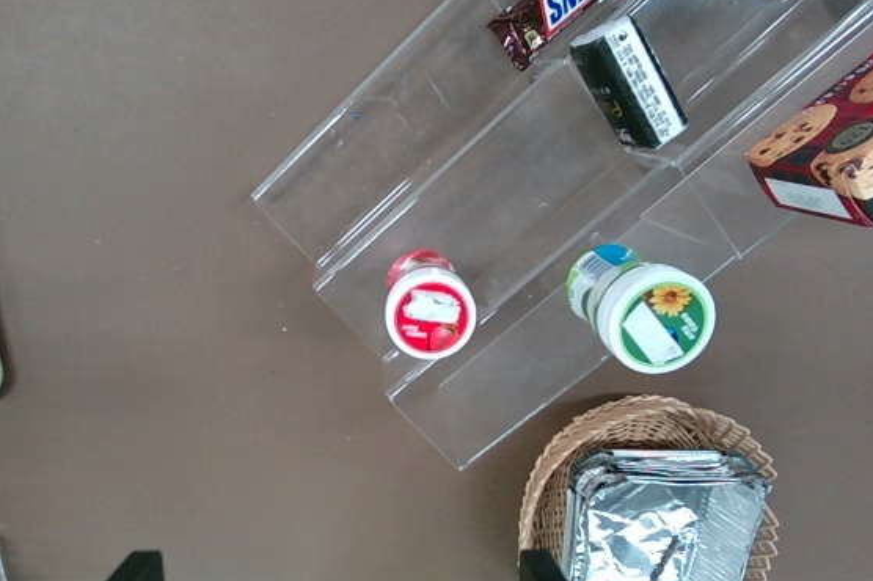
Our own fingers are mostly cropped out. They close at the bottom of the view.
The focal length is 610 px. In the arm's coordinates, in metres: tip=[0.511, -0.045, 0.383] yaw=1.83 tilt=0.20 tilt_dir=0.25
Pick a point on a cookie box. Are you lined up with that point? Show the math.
Cookie box: pixel (812, 165)
Spot straight below the gripper: (370, 280)
Error right in the picture ≈ 0.227 m
Error up in the picture ≈ 0.084 m
Picture right, in the arm's axes = (cos(yaw), sin(yaw)) = (cos(1.83), sin(1.83)) = (-0.256, 0.967)
Picture up, in the arm's axes = (-sin(yaw), cos(yaw)) = (-0.967, -0.256)
Move = error right × picture right + error up × picture up = 0.227 × (-0.256, 0.967) + 0.084 × (-0.967, -0.256) = (-0.139, 0.198) m
Target = tip + move = (0.511, -0.045) + (-0.139, 0.198) = (0.372, 0.153) m
Length of the move = √((-0.139)² + 0.198²) = 0.242 m
Lined up (within 0.02 m)? 0.242 ≥ 0.02, so no
